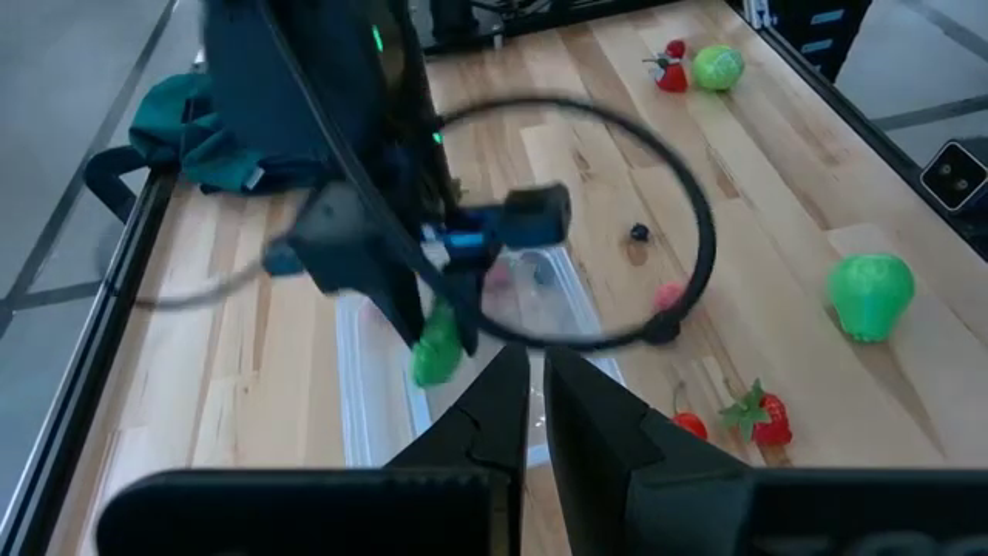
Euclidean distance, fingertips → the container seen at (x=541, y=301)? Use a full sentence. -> Measured at the fingertips, my distance to the container seen at (x=541, y=301) is 0.317 m.
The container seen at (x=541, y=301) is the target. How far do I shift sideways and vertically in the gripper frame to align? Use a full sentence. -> The alignment correction needed for the container seen at (x=541, y=301) in gripper coordinates is 0.025 m right and 0.105 m down.
